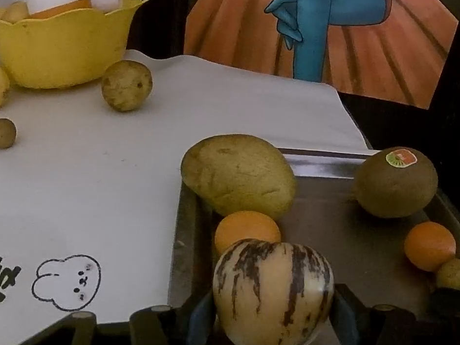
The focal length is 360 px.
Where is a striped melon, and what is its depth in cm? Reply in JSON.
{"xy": [273, 293], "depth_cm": 13.1}
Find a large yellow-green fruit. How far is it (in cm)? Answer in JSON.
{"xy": [237, 172], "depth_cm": 20.4}
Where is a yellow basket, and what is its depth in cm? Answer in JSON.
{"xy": [63, 50], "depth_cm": 31.4}
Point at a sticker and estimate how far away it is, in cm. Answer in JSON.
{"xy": [400, 158], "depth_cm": 23.6}
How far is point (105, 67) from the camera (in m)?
0.379
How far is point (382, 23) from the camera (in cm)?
69.2
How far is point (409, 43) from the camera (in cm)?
72.2
